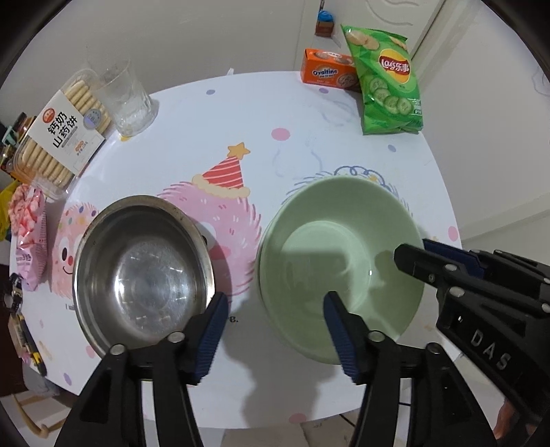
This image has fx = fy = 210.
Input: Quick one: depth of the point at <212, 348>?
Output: 0.084 metres
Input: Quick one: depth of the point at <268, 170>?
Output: 0.251 metres
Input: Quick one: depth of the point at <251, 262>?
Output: 0.228 metres
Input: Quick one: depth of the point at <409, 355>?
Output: 0.061 metres
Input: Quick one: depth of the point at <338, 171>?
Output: 0.256 metres
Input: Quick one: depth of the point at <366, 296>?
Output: 0.161 metres
